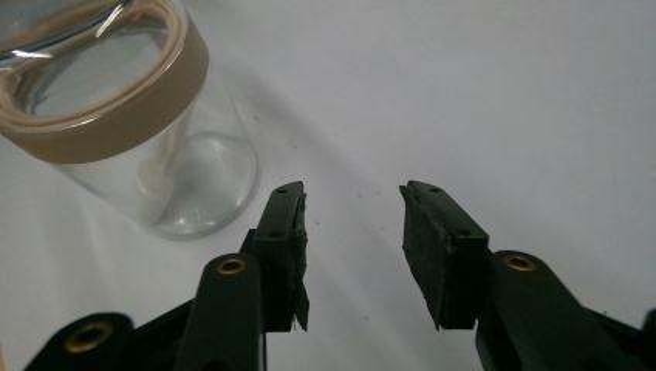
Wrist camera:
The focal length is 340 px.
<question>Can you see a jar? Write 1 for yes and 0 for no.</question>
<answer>1</answer>
